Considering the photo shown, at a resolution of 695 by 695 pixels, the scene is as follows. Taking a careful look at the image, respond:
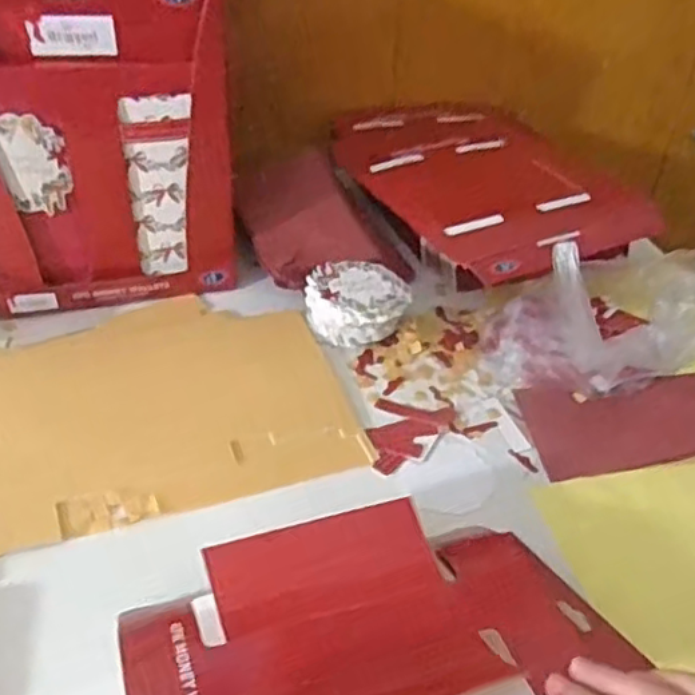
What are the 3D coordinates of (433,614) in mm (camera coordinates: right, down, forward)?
(47, 145, 388)

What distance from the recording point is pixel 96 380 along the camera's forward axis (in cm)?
59.2

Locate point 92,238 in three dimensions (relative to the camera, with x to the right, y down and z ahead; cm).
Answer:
(-20.3, -7.8, 65.3)

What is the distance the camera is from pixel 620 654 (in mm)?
375

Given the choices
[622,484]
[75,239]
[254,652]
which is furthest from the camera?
[75,239]

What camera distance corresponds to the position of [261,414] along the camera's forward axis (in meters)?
0.577

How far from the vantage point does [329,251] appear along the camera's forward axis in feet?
2.210

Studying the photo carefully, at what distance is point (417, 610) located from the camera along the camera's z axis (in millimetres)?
392

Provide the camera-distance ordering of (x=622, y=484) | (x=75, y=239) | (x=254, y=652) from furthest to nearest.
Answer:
1. (x=75, y=239)
2. (x=622, y=484)
3. (x=254, y=652)

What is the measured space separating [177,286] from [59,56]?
193mm

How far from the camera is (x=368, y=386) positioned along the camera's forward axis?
2.026ft

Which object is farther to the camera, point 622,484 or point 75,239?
point 75,239

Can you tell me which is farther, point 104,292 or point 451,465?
point 104,292

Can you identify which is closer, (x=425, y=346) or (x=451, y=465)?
(x=451, y=465)

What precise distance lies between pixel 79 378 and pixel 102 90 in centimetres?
20.4

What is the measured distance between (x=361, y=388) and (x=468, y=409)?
0.087 meters

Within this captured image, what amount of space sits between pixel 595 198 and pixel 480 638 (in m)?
0.497

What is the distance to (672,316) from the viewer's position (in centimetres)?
63.6

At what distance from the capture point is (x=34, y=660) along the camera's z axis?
0.410 meters

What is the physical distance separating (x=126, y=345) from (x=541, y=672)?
0.422 metres

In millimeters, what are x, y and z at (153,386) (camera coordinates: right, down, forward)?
(-146, 36, 589)

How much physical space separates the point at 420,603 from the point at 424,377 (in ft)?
0.853

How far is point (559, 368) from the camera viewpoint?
1.971 ft
